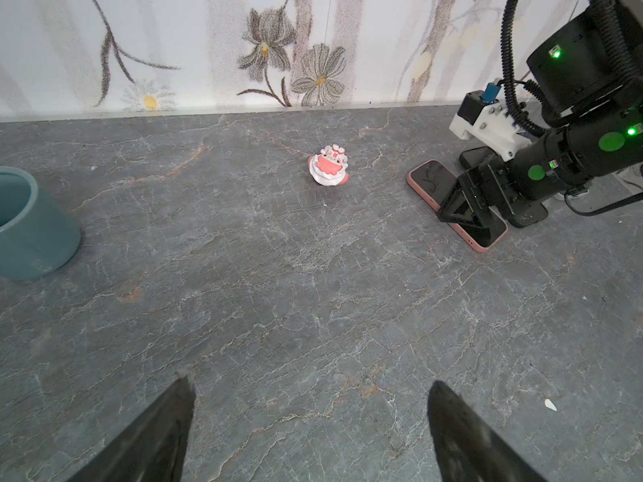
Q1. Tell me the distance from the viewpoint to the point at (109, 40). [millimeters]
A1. That's 349 millimeters.

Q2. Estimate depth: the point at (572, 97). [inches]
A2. Maybe 9.5 inches.

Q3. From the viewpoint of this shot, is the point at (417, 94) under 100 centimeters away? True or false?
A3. True.

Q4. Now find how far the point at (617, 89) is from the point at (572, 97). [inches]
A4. Roughly 1.1 inches in a straight line.

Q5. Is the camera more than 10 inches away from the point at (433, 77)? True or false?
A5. True.

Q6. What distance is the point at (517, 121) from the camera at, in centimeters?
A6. Maybe 29.2 centimeters.

